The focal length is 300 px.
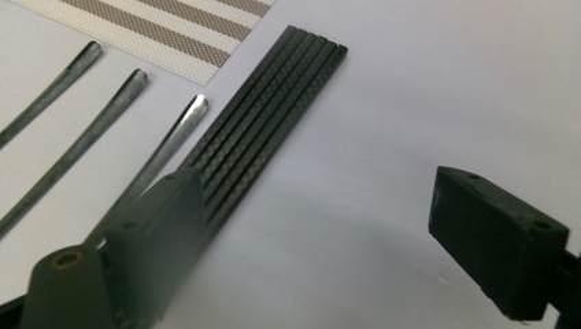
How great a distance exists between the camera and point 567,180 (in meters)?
0.14

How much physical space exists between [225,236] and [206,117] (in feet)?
0.20

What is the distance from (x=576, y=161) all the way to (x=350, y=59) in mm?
119

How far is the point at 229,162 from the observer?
5.38 inches

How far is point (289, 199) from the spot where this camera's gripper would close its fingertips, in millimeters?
25

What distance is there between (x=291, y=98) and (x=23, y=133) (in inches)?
5.41

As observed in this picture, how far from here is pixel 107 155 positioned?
14.5 cm

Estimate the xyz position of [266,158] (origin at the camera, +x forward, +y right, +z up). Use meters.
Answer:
(0.138, -0.011, 0.002)

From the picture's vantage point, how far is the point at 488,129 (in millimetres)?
147

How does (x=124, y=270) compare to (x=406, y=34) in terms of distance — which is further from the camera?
(x=406, y=34)

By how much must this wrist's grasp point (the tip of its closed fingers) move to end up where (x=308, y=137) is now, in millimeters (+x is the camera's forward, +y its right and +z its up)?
(34, 0, 19)

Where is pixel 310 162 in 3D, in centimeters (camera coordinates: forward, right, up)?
(14.1, 1.0, 0.0)

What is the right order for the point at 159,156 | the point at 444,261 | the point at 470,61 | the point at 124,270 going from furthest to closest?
the point at 470,61 → the point at 159,156 → the point at 444,261 → the point at 124,270

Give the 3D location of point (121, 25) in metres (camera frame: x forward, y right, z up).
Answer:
(0.181, -0.104, 0.085)

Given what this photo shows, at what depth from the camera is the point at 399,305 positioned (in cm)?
11.5

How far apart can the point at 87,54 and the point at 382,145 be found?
0.17 m

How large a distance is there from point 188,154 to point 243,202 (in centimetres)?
3.5

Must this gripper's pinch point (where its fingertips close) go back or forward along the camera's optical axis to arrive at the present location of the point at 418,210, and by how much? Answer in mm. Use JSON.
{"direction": "forward", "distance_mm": 18}

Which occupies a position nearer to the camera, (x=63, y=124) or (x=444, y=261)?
(x=444, y=261)

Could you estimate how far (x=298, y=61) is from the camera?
160 mm

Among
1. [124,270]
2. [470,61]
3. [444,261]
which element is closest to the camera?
[124,270]

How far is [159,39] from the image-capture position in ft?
0.58

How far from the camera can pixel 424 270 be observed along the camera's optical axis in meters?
0.12

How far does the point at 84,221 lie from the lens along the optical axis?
0.430 ft

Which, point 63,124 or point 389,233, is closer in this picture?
point 389,233

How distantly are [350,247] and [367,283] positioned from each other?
0.050 ft

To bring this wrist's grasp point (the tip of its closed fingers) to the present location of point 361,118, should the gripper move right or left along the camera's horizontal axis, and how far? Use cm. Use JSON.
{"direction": "right", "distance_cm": 2.7}
